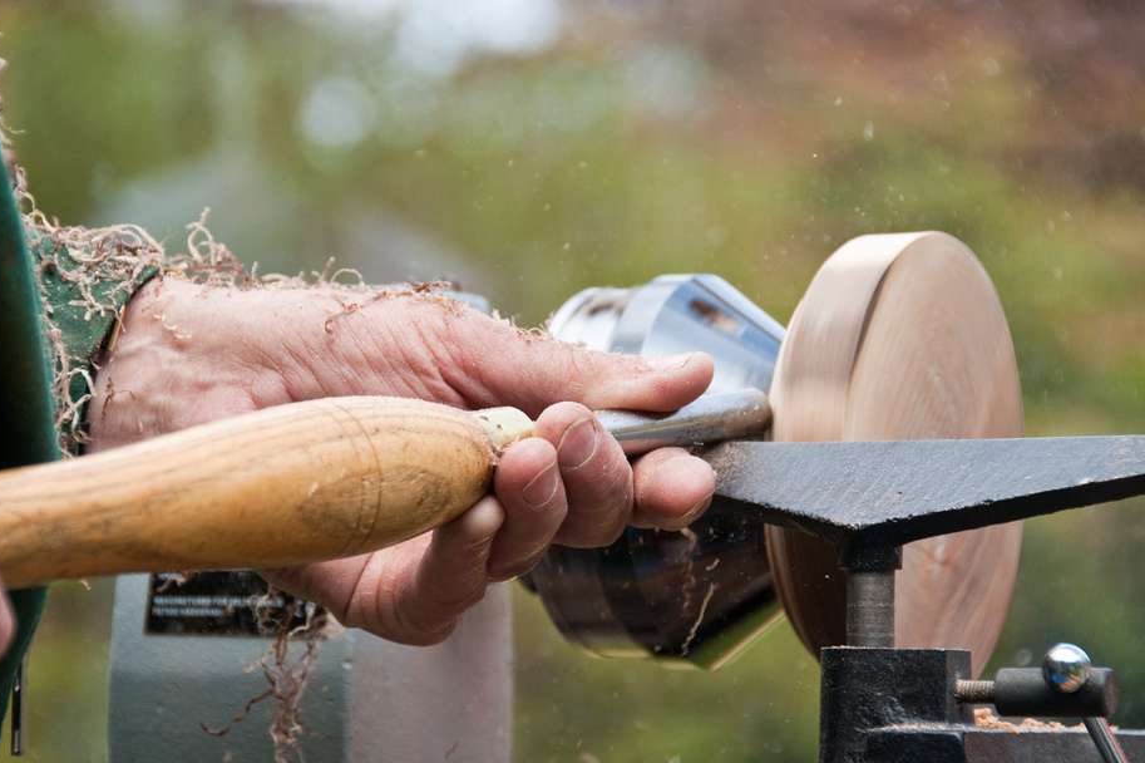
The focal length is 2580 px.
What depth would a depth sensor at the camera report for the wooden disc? 73.6 cm
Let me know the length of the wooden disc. 11.8 cm
